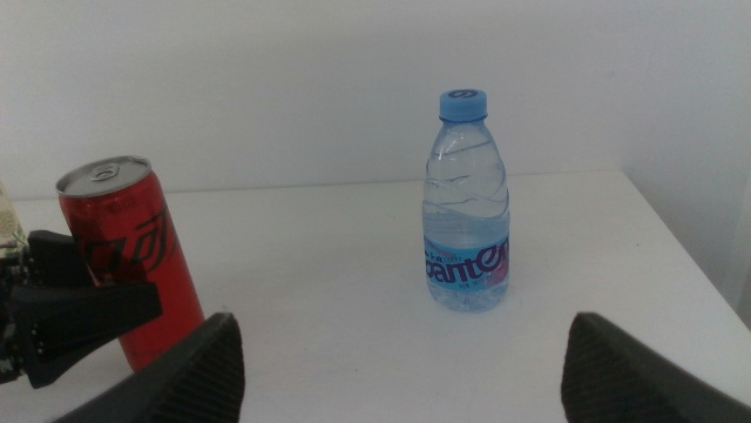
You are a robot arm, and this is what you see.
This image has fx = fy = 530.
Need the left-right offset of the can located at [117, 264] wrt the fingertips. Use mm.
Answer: 148 millimetres left, roughly.
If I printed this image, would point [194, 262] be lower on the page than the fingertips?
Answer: No.
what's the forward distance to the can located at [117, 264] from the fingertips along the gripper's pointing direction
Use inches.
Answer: Estimated 6.4 inches.
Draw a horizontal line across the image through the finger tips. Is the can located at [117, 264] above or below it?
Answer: The can located at [117, 264] appears above the finger tips in the image.
